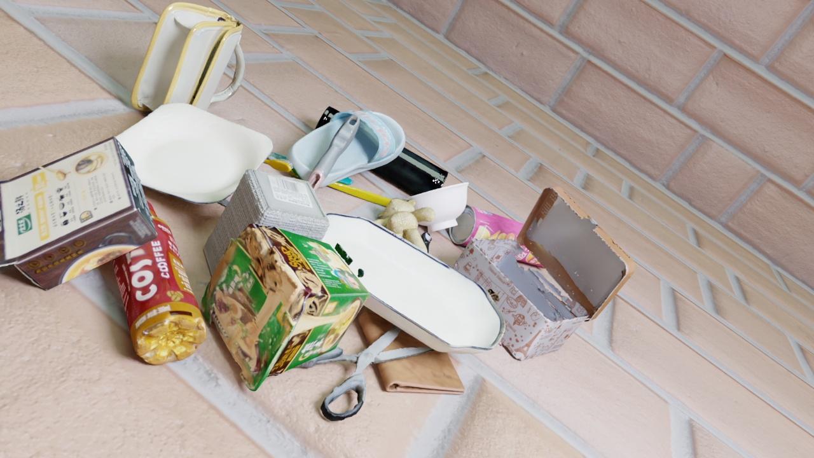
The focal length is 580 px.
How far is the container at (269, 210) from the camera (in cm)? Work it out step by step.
Opposite edges: (204, 252), (326, 214)
Real size across the view ≈ 13.6 cm
Size in the image = sqrt((326 - 204)^2 + (252 - 214)^2) = 128 px
Depth = focal length * real size / size in the image = 580 * 13.6 / 128 = 61.6 cm
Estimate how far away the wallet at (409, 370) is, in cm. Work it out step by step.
Opposite edges: (360, 328), (464, 387)
Real size across the view ≈ 13.6 cm
Size in the image = sqrt((464 - 360)^2 + (387 - 328)^2) = 120 px
Depth = focal length * real size / size in the image = 580 * 13.6 / 120 = 65.7 cm
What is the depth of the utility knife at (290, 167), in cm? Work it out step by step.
Opposite edges: (267, 157), (348, 185)
Real size across the view ≈ 13.5 cm
Size in the image = sqrt((348 - 267)^2 + (185 - 157)^2) = 86 px
Depth = focal length * real size / size in the image = 580 * 13.5 / 86 = 91.0 cm
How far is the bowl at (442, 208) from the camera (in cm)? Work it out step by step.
Opposite edges: (408, 199), (467, 182)
Real size across the view ≈ 10.1 cm
Size in the image = sqrt((467 - 408)^2 + (199 - 182)^2) = 61 px
Depth = focal length * real size / size in the image = 580 * 10.1 / 61 = 96.0 cm
